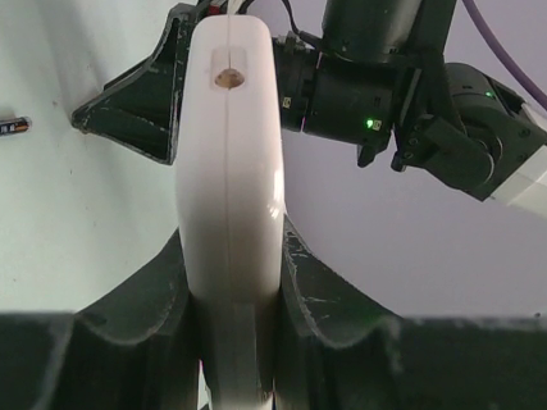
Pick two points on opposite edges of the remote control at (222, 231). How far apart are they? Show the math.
Real size ~ 1.7 cm
Opposite edges: (179, 233), (281, 230)
Size in the image = sqrt((281 - 179)**2 + (233 - 230)**2) = 102 px
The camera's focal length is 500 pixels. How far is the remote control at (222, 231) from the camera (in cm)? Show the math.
Distance = focal length * real size / size in the image = 500 * 1.7 / 102 = 8.3 cm
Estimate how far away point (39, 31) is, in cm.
34.3
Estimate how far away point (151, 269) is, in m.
0.10
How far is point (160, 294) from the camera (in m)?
0.09
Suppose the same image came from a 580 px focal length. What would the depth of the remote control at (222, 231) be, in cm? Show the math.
Distance = focal length * real size / size in the image = 580 * 1.7 / 102 = 9.7 cm
